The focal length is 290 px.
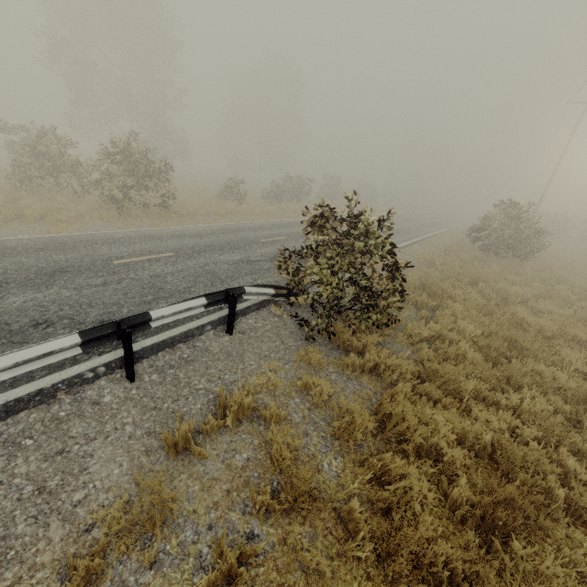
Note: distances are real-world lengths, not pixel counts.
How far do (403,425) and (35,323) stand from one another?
5873 millimetres

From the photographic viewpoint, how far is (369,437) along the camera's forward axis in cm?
396

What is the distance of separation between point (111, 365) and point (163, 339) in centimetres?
90

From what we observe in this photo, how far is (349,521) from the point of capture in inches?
119

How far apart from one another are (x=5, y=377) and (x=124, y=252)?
19.5 feet

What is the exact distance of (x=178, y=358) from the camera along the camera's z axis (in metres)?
4.88

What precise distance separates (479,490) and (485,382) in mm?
2381

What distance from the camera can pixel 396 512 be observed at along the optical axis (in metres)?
3.20

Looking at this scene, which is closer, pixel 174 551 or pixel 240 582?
pixel 240 582

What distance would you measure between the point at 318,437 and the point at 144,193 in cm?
2074

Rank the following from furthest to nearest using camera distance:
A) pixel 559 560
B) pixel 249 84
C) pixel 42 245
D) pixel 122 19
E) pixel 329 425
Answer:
pixel 249 84 > pixel 122 19 > pixel 42 245 > pixel 329 425 > pixel 559 560

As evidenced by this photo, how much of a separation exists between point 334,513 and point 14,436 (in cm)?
359

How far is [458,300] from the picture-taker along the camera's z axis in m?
9.52

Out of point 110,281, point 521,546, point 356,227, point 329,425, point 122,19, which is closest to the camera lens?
point 521,546

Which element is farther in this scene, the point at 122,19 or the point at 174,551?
the point at 122,19

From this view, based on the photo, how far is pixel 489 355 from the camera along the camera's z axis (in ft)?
21.3

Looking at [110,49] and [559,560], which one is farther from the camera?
[110,49]

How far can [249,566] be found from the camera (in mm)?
2533

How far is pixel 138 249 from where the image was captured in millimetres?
8953

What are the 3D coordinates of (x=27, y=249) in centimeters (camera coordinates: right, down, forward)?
(-696, -114, 767)

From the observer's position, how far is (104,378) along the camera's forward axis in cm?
419
